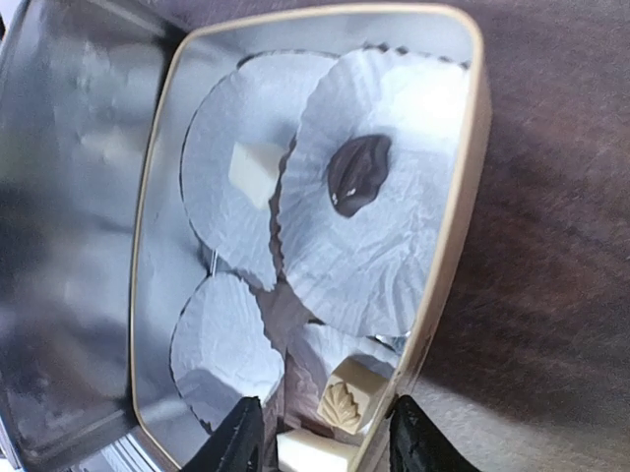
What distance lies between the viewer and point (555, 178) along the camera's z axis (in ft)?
0.298

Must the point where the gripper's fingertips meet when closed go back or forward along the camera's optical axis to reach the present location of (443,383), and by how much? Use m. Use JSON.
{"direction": "forward", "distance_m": 0.019}

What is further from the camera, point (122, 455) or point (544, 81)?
point (122, 455)

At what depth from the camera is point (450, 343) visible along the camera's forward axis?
111mm

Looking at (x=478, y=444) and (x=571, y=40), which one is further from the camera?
(x=478, y=444)

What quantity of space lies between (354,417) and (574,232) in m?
0.100

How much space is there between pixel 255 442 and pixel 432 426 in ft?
0.168

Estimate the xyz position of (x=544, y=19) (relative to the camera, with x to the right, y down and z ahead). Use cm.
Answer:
(8.4, -8.0, 8.6)

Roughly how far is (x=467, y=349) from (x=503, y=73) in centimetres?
10.0

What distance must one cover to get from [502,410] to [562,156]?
0.304ft

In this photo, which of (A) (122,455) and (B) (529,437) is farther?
(A) (122,455)

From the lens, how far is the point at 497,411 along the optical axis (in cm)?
10.0

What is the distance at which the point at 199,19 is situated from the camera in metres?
0.186

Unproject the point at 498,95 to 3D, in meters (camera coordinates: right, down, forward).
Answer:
(0.063, -0.049, 0.100)

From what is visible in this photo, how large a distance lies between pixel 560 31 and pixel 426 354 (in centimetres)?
13.1

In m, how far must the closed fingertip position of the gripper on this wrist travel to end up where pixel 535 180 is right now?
0.101

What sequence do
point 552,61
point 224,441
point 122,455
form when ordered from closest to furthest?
point 224,441, point 552,61, point 122,455

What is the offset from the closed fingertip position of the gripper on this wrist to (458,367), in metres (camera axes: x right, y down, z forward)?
(0.049, -0.006, 0.017)

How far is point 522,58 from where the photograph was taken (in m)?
0.093

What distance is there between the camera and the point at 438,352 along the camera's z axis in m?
0.113

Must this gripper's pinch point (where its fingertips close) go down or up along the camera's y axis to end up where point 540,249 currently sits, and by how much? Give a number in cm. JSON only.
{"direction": "up", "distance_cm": 4.9}

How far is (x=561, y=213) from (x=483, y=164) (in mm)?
32

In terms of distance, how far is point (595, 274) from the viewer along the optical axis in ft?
0.275

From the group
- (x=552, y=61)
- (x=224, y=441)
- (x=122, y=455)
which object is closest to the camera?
(x=224, y=441)

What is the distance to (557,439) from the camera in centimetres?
8.6

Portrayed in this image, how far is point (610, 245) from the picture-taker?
0.265 ft

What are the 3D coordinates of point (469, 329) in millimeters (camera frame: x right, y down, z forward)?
(53, 34, 107)
